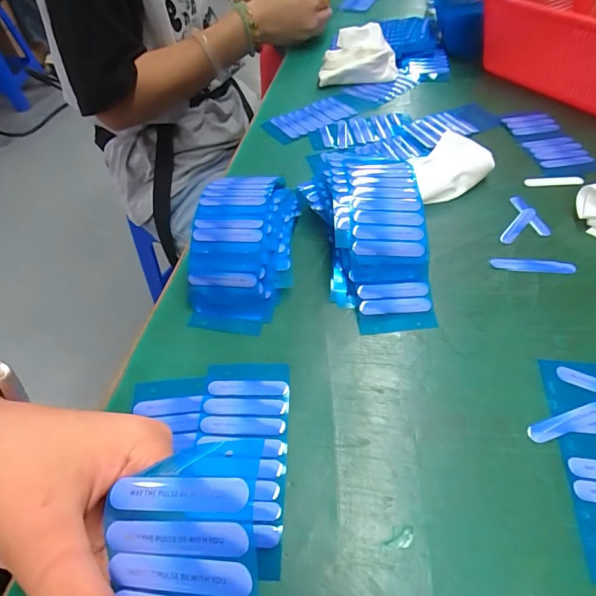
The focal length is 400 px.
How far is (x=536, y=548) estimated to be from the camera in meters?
0.206

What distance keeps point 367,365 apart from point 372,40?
43.9cm

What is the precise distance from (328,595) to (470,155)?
359mm

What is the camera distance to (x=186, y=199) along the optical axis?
700 mm

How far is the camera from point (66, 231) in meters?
1.893

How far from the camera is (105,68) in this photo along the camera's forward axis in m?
0.481

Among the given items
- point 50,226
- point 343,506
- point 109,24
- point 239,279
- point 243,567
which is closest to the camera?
point 243,567

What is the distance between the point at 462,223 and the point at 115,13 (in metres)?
0.459

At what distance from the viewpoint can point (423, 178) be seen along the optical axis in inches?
14.75

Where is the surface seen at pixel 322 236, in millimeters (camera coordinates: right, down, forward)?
(21, -53, 348)

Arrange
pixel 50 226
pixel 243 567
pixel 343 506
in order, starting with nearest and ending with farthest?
pixel 243 567
pixel 343 506
pixel 50 226

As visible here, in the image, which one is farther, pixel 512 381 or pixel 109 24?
pixel 109 24

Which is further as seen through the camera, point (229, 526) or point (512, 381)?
point (512, 381)

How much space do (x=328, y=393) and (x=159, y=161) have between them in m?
0.569

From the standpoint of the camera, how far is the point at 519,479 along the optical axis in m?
0.226

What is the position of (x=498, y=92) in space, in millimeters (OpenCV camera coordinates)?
(241, -248, 484)

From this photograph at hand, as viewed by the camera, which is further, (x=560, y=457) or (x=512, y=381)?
(x=512, y=381)

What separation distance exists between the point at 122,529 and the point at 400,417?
0.166 metres

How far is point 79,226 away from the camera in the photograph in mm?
1881

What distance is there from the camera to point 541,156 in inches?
15.50

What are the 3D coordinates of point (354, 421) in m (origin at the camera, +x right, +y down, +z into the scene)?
(0.035, 0.075, 0.249)

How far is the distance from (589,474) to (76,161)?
1933 millimetres

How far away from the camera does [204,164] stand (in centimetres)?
71.4
